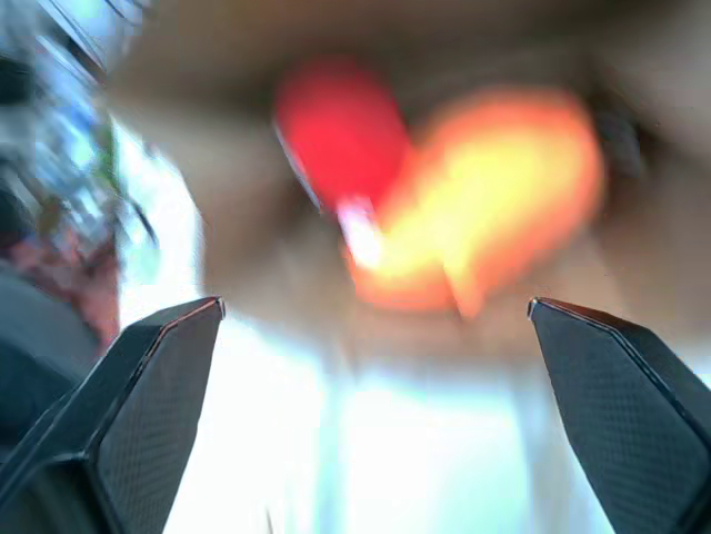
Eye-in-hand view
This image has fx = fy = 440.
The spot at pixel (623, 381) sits sixty-nine millimetres from the camera.
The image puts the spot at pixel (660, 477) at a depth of sixty-one millimetres.
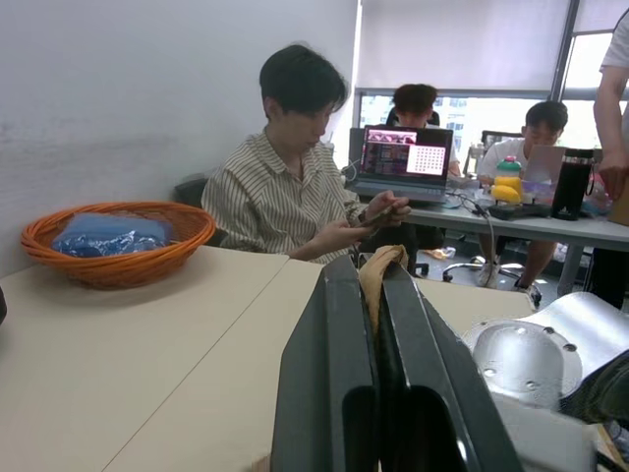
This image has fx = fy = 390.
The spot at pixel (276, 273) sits six hundred eighty-five millimetres from the camera.
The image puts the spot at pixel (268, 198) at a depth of nine hundred twenty-eight millimetres.
